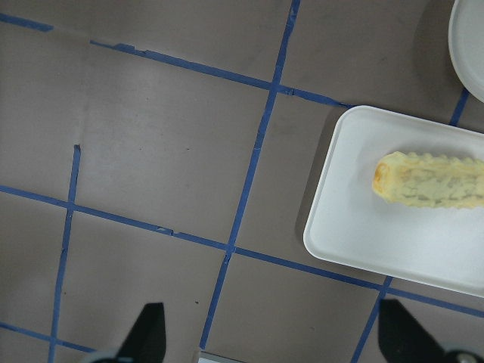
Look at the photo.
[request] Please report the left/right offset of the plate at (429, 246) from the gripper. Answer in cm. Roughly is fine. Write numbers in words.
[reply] Right by twenty-five centimetres
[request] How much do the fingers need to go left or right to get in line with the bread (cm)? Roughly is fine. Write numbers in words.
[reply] Right by twenty centimetres
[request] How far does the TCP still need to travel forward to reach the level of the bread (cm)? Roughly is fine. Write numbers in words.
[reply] Twenty-eight centimetres
